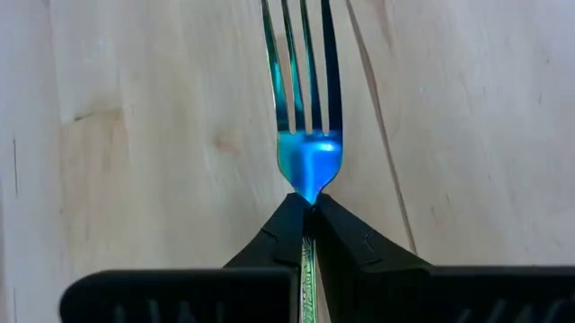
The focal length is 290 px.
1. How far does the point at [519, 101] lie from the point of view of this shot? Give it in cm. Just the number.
12.6
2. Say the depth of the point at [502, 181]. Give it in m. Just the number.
0.124
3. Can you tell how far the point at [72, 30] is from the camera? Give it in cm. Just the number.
18.0
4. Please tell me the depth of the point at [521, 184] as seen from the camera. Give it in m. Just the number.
0.122
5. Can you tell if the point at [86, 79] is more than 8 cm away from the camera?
yes
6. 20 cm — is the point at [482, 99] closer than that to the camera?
yes
